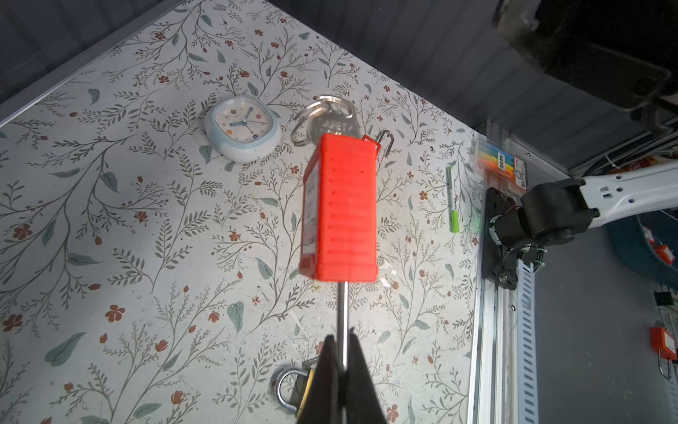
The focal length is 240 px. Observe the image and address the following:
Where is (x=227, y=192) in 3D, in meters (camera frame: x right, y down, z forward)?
(-0.164, -0.028, 0.350)

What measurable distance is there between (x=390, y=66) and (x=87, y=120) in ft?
1.97

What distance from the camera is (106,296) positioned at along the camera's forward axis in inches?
10.46

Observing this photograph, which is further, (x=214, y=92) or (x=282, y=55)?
(x=282, y=55)

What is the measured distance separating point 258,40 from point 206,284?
17.69 inches

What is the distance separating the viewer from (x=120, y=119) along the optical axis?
0.34 metres

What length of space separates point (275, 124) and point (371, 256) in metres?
0.35

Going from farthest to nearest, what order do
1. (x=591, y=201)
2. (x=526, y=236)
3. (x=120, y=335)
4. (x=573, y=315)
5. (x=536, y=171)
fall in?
1. (x=536, y=171)
2. (x=573, y=315)
3. (x=526, y=236)
4. (x=591, y=201)
5. (x=120, y=335)

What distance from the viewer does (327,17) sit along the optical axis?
573 mm

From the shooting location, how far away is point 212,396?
263mm

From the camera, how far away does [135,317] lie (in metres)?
0.27

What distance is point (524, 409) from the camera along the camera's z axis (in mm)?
367

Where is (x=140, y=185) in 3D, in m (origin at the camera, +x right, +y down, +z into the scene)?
(-0.265, -0.033, 0.317)

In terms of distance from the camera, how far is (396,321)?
1.173 ft

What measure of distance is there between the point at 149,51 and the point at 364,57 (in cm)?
45.3

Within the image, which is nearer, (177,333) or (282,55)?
(177,333)

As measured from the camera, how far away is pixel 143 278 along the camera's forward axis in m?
0.28
